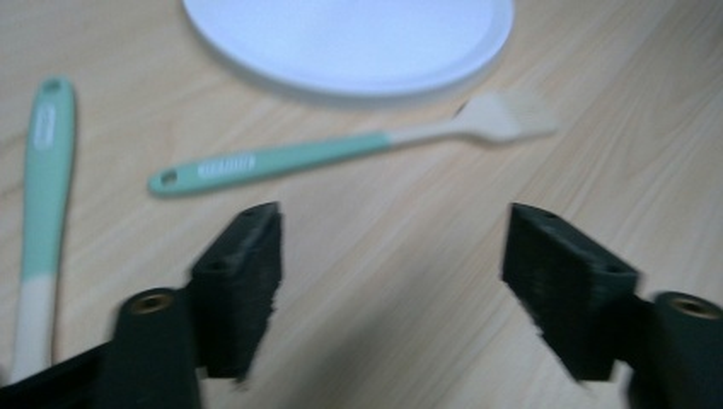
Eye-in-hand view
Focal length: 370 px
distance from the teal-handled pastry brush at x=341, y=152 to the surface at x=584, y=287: 12.3 centimetres
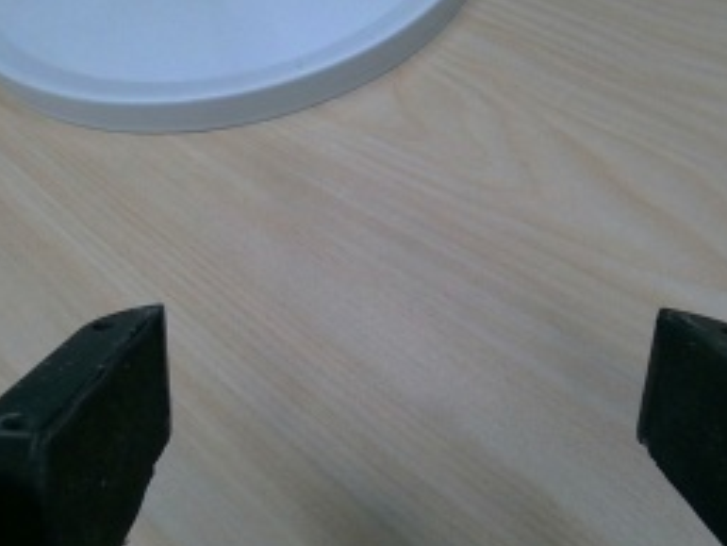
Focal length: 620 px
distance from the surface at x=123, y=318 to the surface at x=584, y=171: 13.6 centimetres
